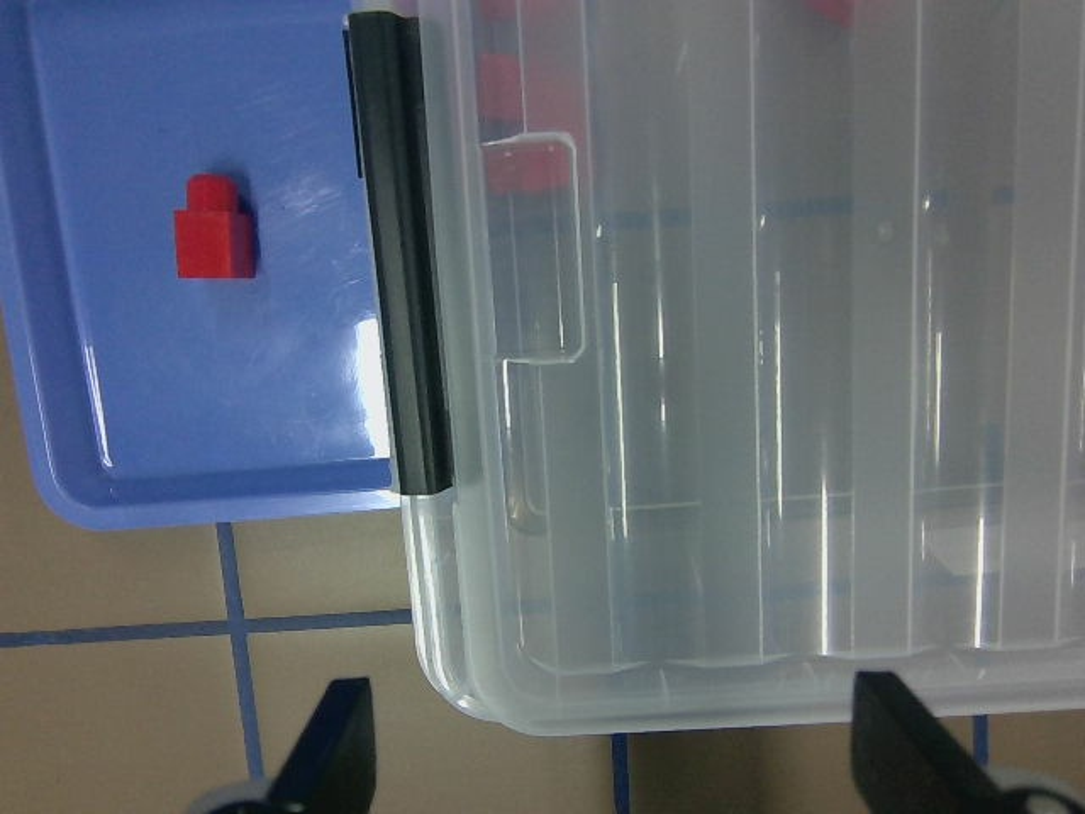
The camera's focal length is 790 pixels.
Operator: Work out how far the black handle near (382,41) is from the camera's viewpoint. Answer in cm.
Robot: 27.4 cm
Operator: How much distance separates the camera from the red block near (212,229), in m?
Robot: 0.427 m
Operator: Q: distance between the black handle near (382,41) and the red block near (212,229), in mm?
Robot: 199 mm
